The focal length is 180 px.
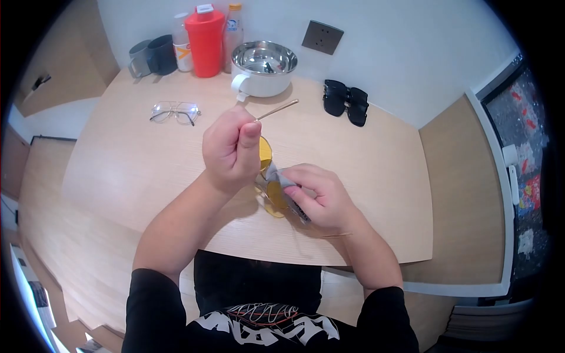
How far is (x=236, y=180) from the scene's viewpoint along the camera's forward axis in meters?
0.20

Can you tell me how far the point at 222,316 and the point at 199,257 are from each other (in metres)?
0.28

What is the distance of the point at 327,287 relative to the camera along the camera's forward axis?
1087 mm

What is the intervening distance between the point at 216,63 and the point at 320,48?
0.28 meters

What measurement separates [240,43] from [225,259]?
1.929 feet

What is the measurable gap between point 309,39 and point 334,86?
168mm

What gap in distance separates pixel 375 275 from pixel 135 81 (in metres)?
0.81

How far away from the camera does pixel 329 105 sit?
45.1 cm

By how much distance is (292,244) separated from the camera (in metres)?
0.34

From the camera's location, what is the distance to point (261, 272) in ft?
1.59

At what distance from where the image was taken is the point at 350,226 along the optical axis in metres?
0.26

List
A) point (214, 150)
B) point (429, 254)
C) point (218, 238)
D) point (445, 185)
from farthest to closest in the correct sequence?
point (445, 185)
point (429, 254)
point (218, 238)
point (214, 150)

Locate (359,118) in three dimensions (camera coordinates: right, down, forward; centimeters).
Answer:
(23.7, -20.1, 46.0)

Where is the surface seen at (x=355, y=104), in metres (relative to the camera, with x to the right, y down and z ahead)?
(0.231, -0.249, 0.463)

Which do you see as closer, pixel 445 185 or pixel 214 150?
pixel 214 150

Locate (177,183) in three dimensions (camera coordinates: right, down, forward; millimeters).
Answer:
(-202, -9, 326)

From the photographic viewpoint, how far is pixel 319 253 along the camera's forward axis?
0.34m

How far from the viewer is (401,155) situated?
0.49 metres

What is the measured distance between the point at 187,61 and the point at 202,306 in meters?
0.75

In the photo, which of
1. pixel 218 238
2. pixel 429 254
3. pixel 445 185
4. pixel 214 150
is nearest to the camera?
pixel 214 150

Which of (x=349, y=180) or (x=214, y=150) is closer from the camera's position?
(x=214, y=150)

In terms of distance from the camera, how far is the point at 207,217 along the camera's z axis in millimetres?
245

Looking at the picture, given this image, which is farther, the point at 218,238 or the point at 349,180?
the point at 349,180
